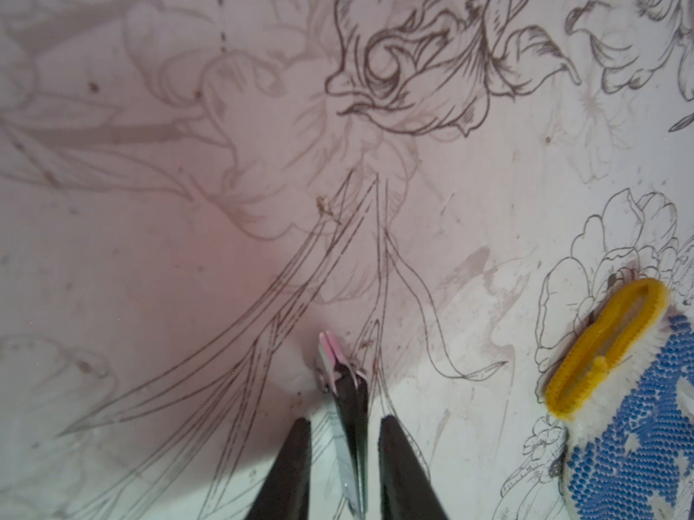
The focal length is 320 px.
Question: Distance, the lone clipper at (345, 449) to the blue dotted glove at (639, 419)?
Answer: 0.179 meters

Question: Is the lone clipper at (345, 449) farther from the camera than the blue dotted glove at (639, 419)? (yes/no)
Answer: No

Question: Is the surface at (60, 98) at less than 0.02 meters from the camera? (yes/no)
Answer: No

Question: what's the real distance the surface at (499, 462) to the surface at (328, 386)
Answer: 0.104 meters

